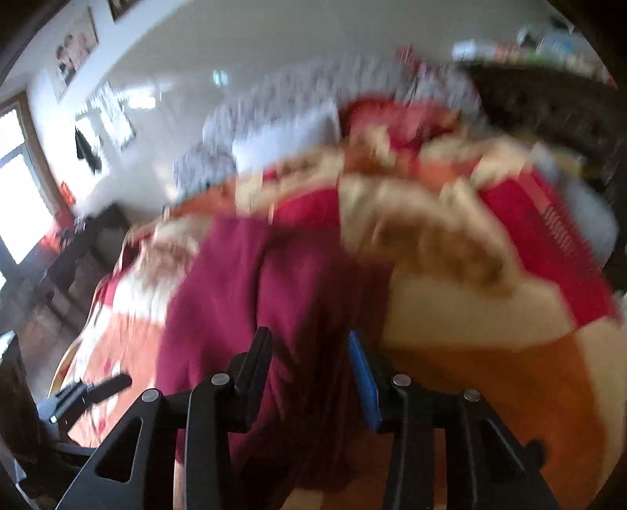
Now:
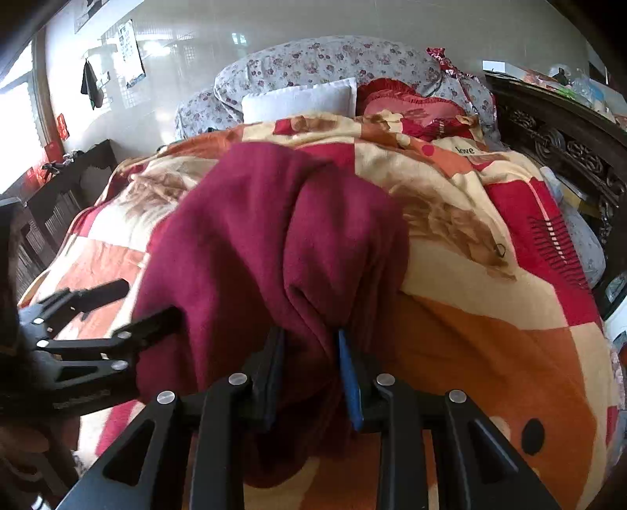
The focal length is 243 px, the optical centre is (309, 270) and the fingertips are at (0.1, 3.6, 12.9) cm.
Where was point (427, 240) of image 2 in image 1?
[415, 276]
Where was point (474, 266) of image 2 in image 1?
[467, 291]
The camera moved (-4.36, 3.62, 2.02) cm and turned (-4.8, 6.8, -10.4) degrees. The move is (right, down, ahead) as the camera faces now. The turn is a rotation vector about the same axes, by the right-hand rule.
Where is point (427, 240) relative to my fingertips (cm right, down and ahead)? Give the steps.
In image 1: (415, 276)
Lens distortion: too large to triangulate
Depth by eye ≈ 23.0 cm
Right of the camera ≈ 12.4 cm
Down from the camera ≈ -3.2 cm
From the fingertips = (right, down, depth) - fingertips = (12.4, -3.2, 23.0) - (0.1, 3.6, 12.9) = (12.3, -6.8, 10.1) cm
Between the fingers? no
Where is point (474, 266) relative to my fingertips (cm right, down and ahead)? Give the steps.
In image 1: (467, 291)
Lens distortion: too large to triangulate
Depth by eye ≈ 19.7 cm
Right of the camera ≈ 16.2 cm
Down from the camera ≈ -0.4 cm
From the fingertips = (right, down, depth) - fingertips = (16.2, -0.4, 19.7) - (0.1, 3.6, 12.9) = (16.1, -4.0, 6.8) cm
Between the fingers? no
